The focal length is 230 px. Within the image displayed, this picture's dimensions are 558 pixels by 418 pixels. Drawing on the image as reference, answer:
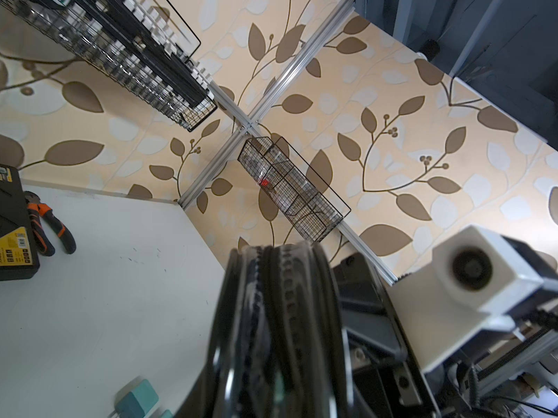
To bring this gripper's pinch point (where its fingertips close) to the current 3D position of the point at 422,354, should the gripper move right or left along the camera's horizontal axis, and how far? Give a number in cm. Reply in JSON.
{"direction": "right", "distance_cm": 9.1}

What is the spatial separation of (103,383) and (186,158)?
0.63m

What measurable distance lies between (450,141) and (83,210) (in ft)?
3.30

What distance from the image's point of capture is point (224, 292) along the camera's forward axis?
2.73 inches

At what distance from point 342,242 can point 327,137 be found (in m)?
0.34

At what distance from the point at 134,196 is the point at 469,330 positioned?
87.3 centimetres

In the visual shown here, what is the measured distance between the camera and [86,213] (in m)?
0.55

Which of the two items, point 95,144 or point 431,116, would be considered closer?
point 95,144

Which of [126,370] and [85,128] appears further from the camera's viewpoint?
[85,128]

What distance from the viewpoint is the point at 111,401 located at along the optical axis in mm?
347

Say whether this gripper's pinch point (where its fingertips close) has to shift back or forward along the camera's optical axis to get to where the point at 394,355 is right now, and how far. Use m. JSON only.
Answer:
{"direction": "forward", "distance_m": 0.047}

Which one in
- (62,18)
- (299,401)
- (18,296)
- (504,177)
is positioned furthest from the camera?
(504,177)

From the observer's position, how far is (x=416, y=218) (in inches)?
27.88

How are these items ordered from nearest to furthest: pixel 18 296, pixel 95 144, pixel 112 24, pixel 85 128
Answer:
pixel 112 24
pixel 18 296
pixel 85 128
pixel 95 144

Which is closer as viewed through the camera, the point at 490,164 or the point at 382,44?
the point at 490,164

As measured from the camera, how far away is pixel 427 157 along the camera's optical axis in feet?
2.34

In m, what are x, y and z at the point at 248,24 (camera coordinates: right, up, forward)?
(-0.084, 0.471, 0.631)

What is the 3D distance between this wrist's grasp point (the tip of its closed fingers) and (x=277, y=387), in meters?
0.04

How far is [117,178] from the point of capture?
676 mm

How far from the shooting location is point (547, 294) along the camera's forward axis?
4.88 inches

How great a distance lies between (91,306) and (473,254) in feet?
1.81

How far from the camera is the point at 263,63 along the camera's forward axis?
76.2 cm

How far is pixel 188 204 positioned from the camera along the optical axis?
970 millimetres

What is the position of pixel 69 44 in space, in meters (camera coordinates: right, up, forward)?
(-0.270, 0.199, 0.295)

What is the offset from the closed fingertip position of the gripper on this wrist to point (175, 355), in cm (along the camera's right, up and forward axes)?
(-21.0, -23.1, 37.8)

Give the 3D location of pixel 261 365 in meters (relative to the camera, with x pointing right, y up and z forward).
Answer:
(-0.005, -0.045, 0.071)
